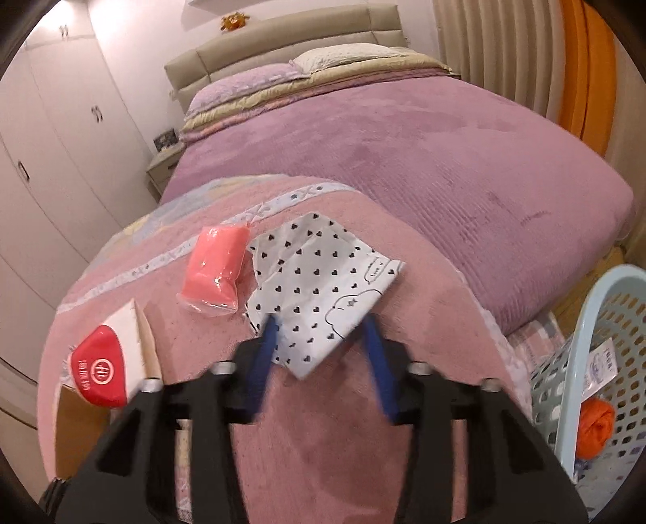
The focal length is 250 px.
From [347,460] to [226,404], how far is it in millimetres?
64

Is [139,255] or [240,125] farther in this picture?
[240,125]

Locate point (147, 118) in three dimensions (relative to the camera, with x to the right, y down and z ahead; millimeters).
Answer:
(-1506, -1236, 1464)

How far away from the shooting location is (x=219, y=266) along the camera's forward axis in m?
0.143

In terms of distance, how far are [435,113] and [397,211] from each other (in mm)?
574

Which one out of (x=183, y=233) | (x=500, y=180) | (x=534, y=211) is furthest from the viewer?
(x=500, y=180)

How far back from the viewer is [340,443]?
0.297ft

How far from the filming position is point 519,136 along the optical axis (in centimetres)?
53.8

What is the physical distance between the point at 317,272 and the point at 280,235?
29 mm

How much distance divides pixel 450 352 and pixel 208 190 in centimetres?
27.3

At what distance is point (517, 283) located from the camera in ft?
0.963

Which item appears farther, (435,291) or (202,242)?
(202,242)

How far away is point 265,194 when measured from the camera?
0.675ft

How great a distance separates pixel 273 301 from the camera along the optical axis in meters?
0.127

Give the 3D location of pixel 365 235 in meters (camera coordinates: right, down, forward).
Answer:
(0.027, -0.017, 0.157)

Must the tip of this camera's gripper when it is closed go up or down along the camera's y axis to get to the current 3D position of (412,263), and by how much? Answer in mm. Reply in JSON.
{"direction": "up", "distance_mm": 36}

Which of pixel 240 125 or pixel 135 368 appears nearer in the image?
pixel 135 368

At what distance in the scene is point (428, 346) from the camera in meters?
0.108

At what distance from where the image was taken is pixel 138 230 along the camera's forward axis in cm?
25.7

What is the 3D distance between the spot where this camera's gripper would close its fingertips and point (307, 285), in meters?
0.026

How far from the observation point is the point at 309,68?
3.587 feet

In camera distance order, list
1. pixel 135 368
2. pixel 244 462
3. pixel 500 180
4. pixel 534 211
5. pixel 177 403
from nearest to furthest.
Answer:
pixel 177 403
pixel 244 462
pixel 135 368
pixel 534 211
pixel 500 180

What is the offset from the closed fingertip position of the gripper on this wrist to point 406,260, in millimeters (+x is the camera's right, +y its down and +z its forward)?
(47, -38, 10)

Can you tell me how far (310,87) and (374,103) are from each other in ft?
1.529

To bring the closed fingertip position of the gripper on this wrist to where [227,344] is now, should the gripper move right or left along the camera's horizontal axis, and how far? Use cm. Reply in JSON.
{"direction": "left", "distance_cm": 5.7}

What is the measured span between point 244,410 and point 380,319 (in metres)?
0.081

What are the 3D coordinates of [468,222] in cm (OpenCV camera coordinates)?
(25.7, -6.9, 38.1)
